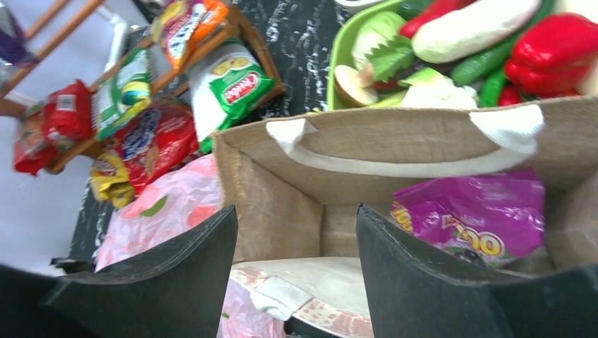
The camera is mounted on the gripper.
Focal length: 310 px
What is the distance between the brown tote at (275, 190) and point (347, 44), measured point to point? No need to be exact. ~281 mm
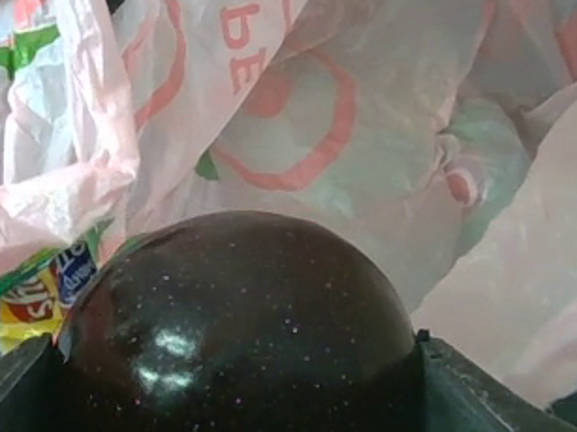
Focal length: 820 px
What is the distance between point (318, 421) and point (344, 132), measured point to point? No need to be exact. ~273 mm
